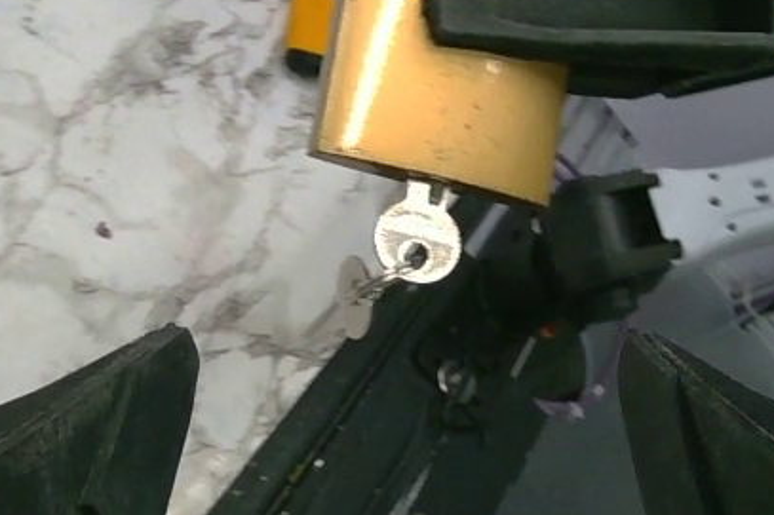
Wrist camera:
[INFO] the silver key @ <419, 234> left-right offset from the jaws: Right: 2 mm
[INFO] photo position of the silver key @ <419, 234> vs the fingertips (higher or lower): Higher
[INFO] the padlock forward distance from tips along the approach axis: 42 mm
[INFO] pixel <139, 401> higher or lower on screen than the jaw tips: Lower
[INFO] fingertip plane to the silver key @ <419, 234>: 25 mm
